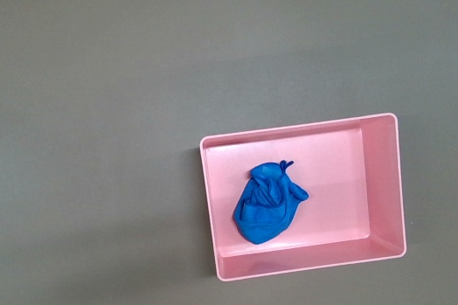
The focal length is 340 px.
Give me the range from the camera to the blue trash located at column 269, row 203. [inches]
24 in.
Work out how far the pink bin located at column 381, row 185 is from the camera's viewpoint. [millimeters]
596 mm from the camera.
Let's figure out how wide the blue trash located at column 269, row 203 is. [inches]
4 in, roughly.
